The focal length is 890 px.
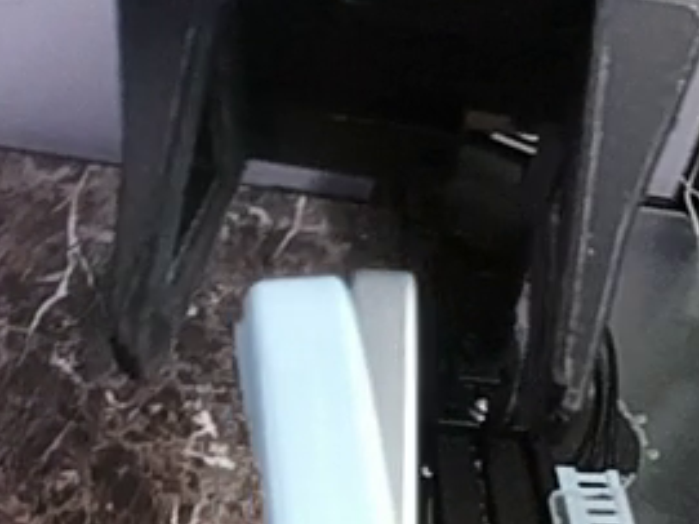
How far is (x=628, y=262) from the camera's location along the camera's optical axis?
68.7 centimetres

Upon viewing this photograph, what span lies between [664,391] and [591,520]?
0.453 feet

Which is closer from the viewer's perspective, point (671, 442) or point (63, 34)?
point (671, 442)

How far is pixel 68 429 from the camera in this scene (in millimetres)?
452

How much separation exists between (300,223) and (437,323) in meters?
0.149

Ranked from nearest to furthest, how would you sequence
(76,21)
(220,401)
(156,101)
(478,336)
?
(156,101) < (220,401) < (478,336) < (76,21)

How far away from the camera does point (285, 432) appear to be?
85 mm

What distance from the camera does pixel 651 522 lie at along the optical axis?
465 mm

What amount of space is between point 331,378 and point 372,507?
1.5 cm

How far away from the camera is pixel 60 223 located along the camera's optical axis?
0.601 m

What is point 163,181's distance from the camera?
0.141 metres

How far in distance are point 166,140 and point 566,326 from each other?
70 mm

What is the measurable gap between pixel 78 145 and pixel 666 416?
523 millimetres

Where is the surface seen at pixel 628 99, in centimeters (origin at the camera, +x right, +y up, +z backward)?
(4.7, 2.7, -14.3)

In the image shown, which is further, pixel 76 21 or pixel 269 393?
pixel 76 21

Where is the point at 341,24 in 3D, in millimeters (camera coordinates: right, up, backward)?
(-2, 51, -186)

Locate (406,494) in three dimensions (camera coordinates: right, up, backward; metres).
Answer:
(0.006, -0.023, -0.085)

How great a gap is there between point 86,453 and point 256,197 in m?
0.283

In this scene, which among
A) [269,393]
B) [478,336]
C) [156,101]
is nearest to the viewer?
[269,393]

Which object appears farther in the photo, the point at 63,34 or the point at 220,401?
the point at 63,34

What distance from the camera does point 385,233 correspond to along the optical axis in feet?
2.190

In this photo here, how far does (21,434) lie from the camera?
443mm

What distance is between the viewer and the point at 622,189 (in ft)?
0.456
